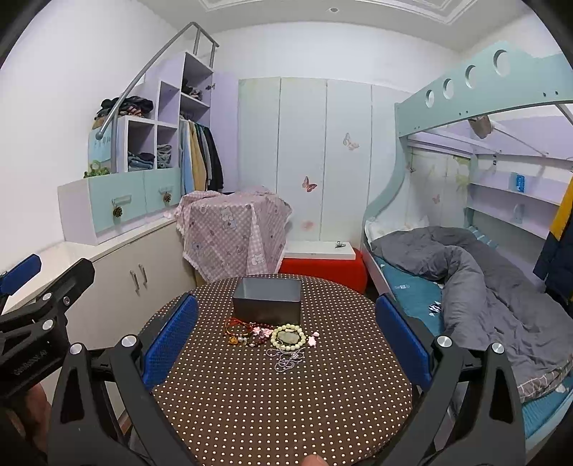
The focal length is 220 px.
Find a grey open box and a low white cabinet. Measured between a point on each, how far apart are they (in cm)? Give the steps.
Grey open box: at (268, 301), depth ≈ 42.5 cm
Low white cabinet: at (118, 262), depth ≈ 71.6 cm
Difference across the image ≈ 65.8 cm
Depth difference = 71.6 - 42.5 = 29.1 cm
Straight-line distance = sqrt(difference across the image^2 + depth difference^2) = sqrt(65.8^2 + 29.1^2) = 71.9 cm
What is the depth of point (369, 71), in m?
1.471
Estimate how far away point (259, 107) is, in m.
1.663
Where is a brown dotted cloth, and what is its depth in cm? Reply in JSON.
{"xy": [278, 401], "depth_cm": 26.2}
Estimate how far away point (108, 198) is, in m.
0.736
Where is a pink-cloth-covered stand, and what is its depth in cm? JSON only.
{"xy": [232, 229], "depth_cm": 121.4}
